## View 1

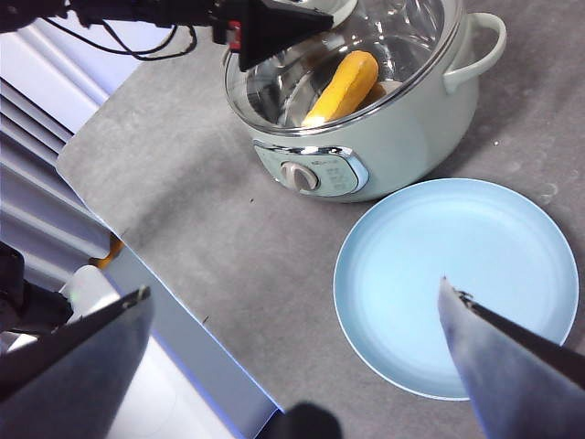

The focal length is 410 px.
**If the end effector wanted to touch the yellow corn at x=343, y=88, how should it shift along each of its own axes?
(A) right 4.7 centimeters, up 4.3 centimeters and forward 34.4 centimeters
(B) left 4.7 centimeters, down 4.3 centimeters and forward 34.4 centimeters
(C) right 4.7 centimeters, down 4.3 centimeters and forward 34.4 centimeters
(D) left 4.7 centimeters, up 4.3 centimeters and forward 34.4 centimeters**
A

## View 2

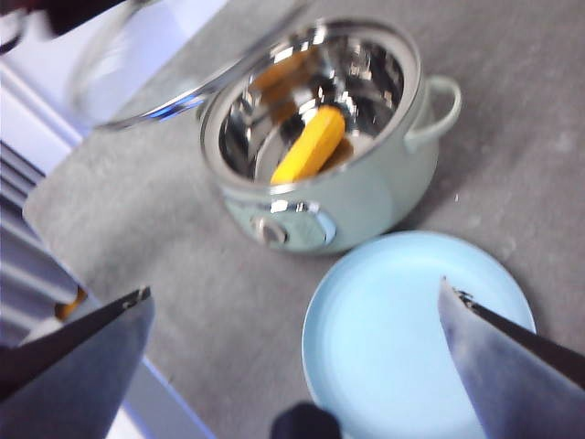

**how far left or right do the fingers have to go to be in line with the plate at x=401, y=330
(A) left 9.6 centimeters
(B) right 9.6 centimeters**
B

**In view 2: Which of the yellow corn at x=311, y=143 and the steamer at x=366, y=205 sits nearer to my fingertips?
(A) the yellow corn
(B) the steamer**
B

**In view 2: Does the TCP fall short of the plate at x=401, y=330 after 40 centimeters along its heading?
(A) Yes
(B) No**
B

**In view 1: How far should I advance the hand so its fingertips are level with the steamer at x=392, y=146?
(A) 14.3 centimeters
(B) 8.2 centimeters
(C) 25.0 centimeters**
C

